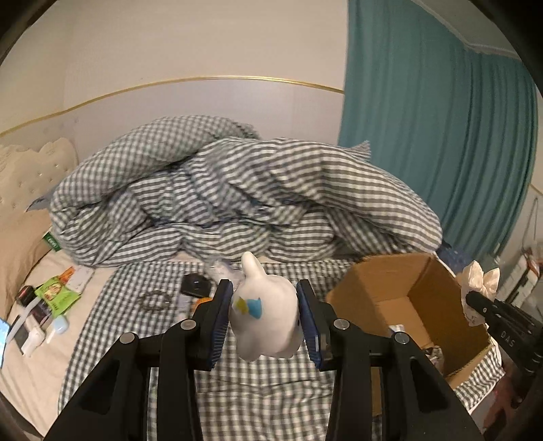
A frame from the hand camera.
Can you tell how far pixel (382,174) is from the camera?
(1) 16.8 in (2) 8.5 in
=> (1)
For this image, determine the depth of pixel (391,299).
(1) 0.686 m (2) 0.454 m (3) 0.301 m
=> (2)
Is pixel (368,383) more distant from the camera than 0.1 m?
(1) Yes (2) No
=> (2)
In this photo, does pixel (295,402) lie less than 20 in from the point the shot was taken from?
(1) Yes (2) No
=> (1)
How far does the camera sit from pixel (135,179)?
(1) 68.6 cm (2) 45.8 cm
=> (2)
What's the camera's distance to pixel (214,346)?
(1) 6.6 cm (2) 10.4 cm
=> (1)
